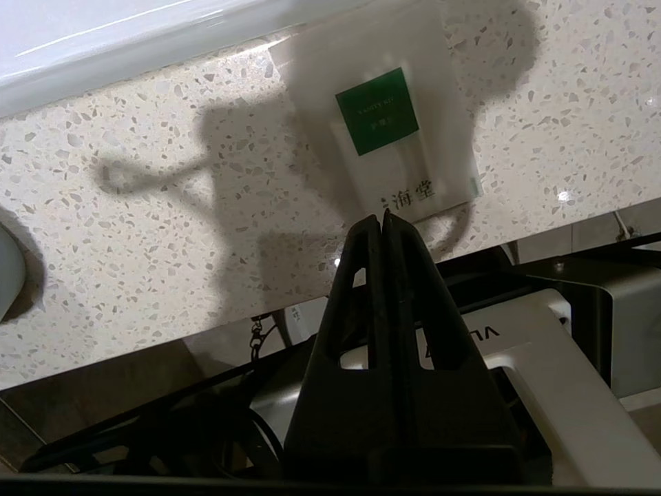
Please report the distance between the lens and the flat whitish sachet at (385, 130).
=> 19.2 cm
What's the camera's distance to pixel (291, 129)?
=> 19.4 cm
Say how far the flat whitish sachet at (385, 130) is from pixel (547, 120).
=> 7.7 cm
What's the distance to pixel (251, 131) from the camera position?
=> 19.3 cm
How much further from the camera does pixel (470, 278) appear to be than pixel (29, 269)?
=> 18.0 cm
